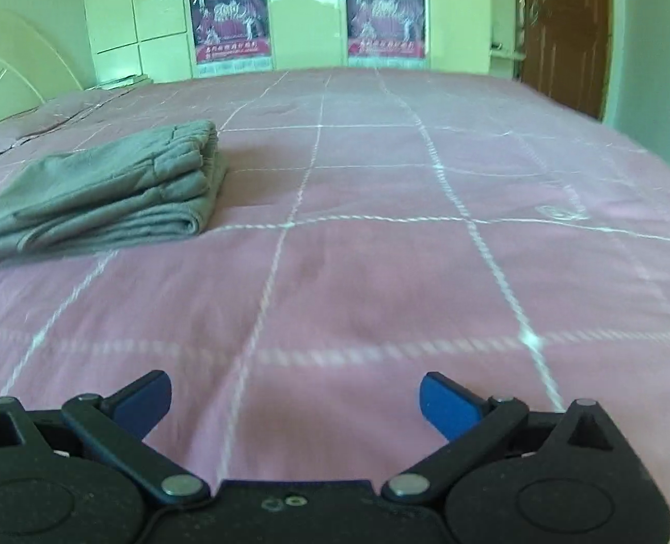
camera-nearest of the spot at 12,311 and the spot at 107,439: The spot at 107,439.
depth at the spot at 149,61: 165 cm.
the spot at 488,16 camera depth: 155 cm.
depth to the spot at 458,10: 154 cm.
